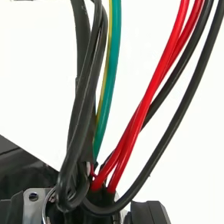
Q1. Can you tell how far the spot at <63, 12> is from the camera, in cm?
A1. About 41.5 cm

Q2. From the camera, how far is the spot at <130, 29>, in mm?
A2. About 355 mm

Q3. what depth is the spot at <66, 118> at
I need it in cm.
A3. About 44.3 cm

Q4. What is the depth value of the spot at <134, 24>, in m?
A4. About 0.351 m

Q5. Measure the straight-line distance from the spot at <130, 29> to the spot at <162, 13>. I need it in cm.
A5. About 4.4 cm

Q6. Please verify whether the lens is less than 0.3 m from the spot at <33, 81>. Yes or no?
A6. No

